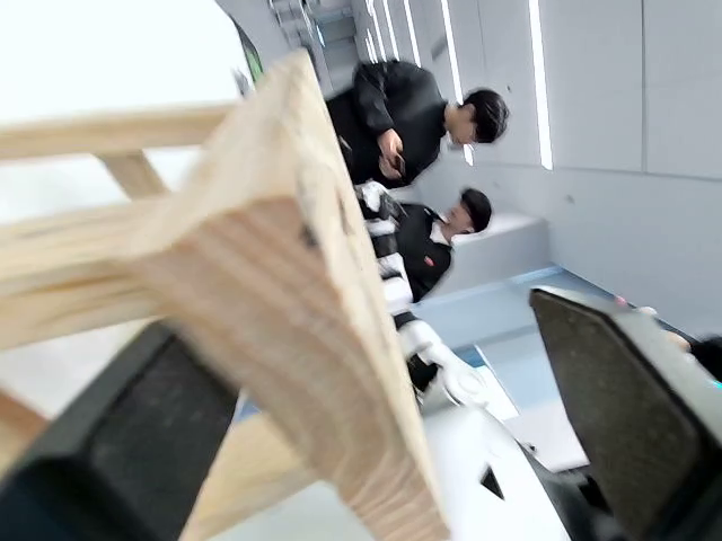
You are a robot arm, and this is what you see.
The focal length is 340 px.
**In this picture, how far from the camera is the spot at pixel (563, 294), in m? No need to be exact. Leave out the unit.**
0.08

**Guess how far the spot at pixel (666, 345) is from the lens. Report lengths in m. No need to be exact. Leave out the unit.**
0.06

**Estimate how far from the lens the spot at pixel (204, 289) is. Report lengths in m. No need to be exact. Leave out the unit.**
0.06

**Depth estimate for the spot at pixel (593, 378), please. Report lengths in m. No need to be exact. Leave out the unit.**
0.07

**Quick check: how far is the spot at pixel (204, 289) from the spot at pixel (593, 378), in m? No need to be exact. Leave out the unit.**
0.08

**What distance separates the spot at pixel (606, 346) from the spot at pixel (635, 499), in m? No need to be exact. Leave out the unit.**
0.03

**Can you estimate how far the spot at pixel (563, 294) is from the spot at pixel (278, 343), in m? No need to be exact. Leave out the unit.**
0.07

